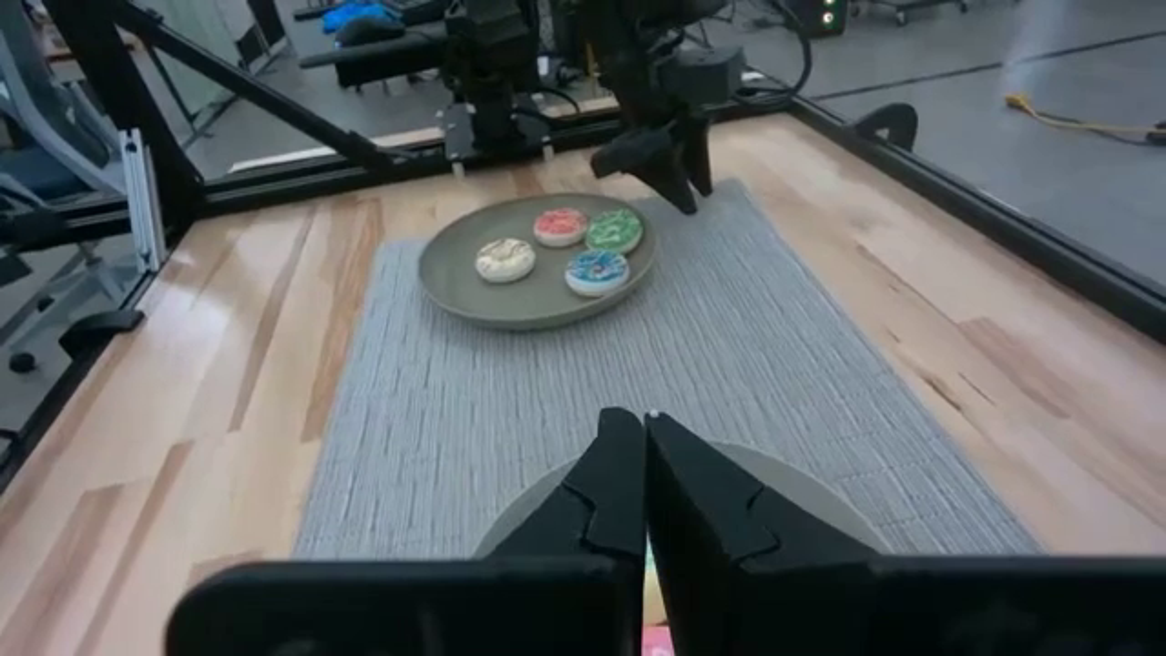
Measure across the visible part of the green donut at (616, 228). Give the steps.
Physical size ~ 4.7 cm
Edge pixels: (587, 231), (642, 231)
Apparent size = 642 - 587 = 55 px
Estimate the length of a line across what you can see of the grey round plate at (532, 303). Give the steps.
Physical size ~ 19.5 cm
Edge pixels: (422, 278), (655, 247)
Apparent size = sqrt((655 - 422)**2 + (278 - 247)**2) = 235 px
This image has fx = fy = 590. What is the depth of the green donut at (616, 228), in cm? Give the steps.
Depth = focal length * physical size / apparent size = 590 * 4.7 / 55 = 50.4 cm
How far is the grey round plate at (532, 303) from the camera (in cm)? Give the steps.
Depth = focal length * physical size / apparent size = 590 * 19.5 / 235 = 49.0 cm
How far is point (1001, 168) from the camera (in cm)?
248.8
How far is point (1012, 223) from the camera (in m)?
0.457
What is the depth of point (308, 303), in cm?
50.1
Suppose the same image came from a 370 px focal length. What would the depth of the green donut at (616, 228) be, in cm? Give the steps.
Depth = focal length * physical size / apparent size = 370 * 4.7 / 55 = 31.6 cm
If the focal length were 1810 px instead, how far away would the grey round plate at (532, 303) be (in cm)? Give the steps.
Depth = focal length * physical size / apparent size = 1810 * 19.5 / 235 = 150.2 cm
